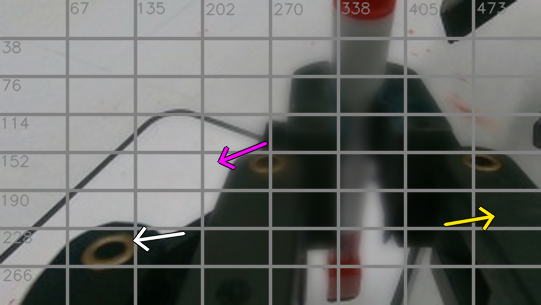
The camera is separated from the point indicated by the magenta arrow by 22.8 cm.
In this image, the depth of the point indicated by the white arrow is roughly 6.6 cm.
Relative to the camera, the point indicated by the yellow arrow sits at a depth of 6.0 cm.
